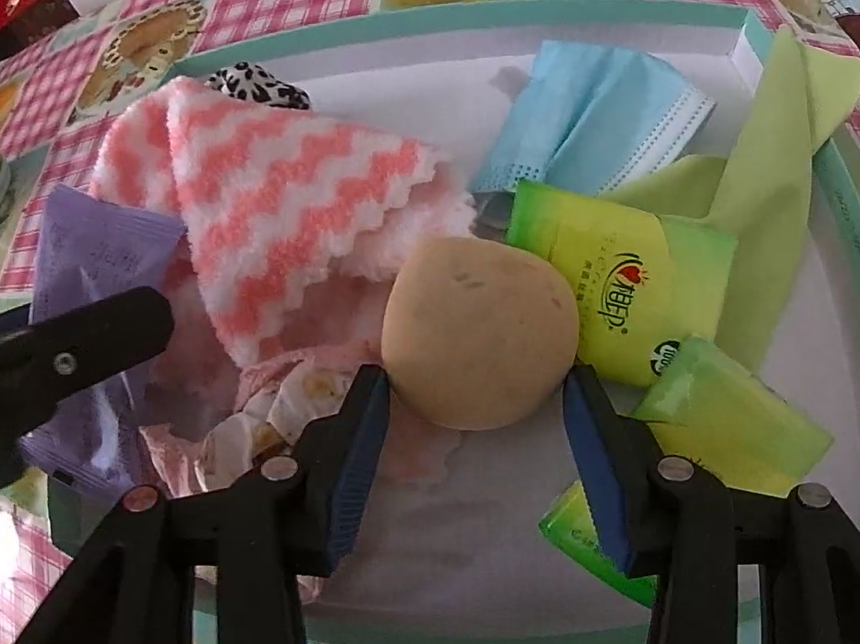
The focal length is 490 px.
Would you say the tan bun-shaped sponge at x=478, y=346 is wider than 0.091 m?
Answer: No
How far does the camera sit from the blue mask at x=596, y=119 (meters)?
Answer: 0.162
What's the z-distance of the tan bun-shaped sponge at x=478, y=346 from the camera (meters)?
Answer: 0.114
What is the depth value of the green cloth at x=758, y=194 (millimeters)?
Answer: 136
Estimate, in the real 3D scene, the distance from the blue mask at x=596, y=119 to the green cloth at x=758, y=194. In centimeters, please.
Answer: 6.2
